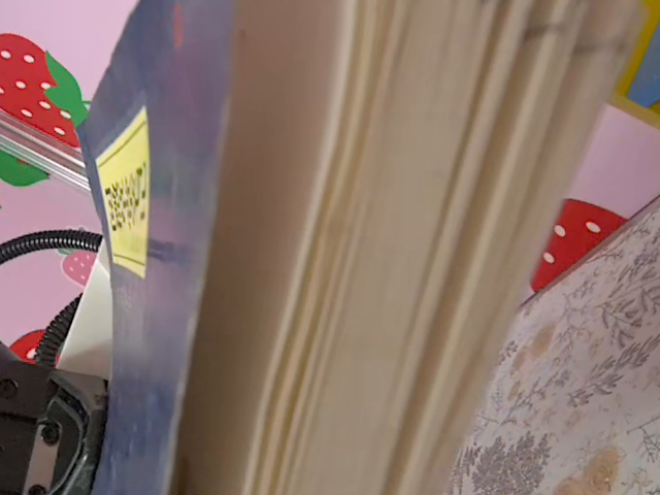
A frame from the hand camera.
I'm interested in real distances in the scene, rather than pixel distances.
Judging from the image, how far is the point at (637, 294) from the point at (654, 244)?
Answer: ~0.045 m
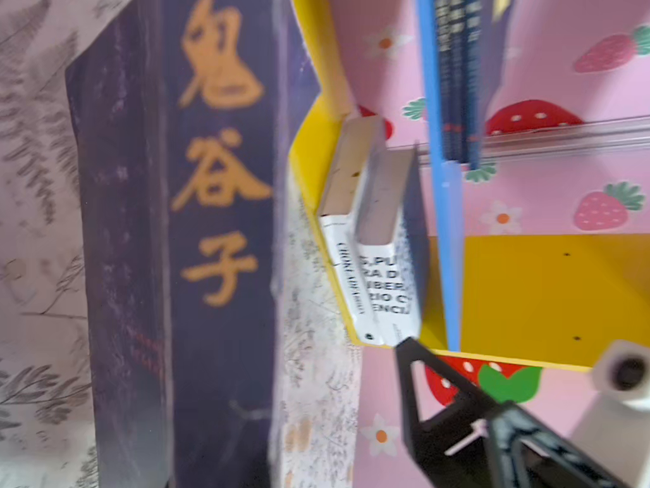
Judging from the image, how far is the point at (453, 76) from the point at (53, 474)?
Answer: ~0.357 m
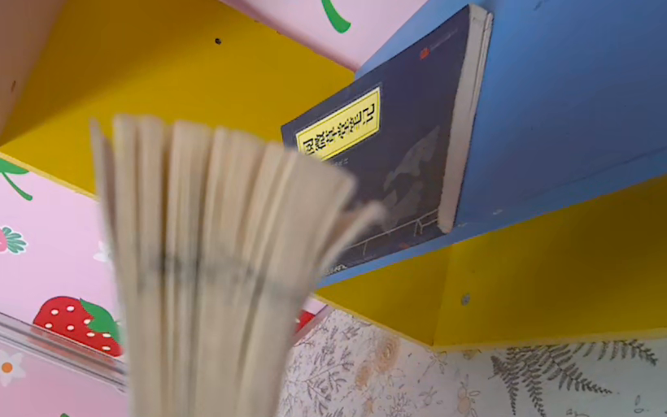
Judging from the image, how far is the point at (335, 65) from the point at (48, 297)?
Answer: ~0.608 m
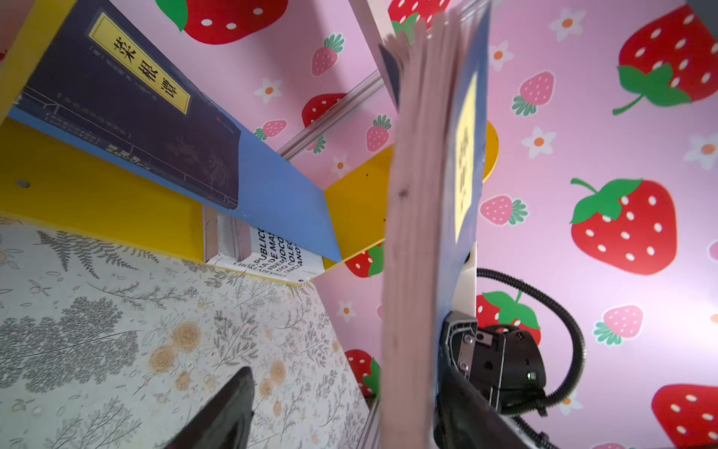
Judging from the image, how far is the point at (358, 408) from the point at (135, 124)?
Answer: ~0.684 m
